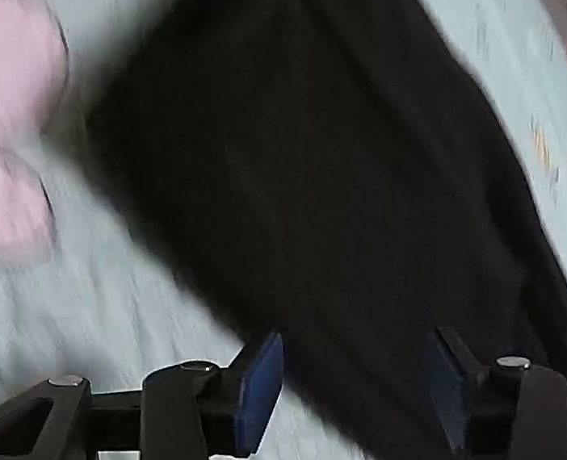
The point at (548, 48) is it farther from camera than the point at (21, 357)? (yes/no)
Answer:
yes
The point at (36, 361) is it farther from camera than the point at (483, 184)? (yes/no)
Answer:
no
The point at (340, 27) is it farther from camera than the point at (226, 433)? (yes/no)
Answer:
yes
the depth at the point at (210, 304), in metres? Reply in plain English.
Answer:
The photo places the point at (210, 304) at a depth of 0.226 meters.
